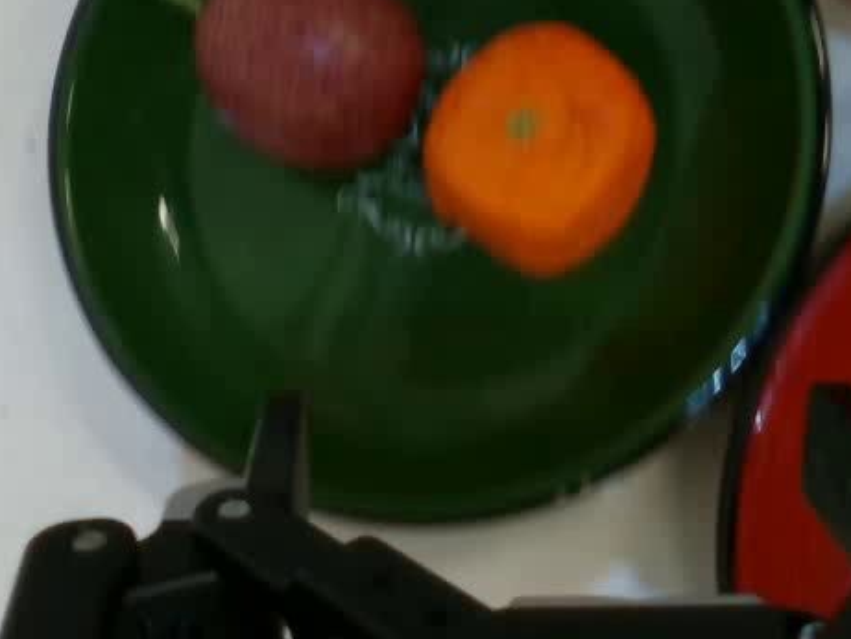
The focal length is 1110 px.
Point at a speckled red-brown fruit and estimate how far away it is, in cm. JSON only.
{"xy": [309, 47], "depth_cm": 29.6}
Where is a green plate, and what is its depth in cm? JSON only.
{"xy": [473, 388], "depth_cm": 32.3}
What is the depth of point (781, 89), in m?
0.301
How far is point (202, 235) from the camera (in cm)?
35.3
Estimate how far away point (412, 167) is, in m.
0.340
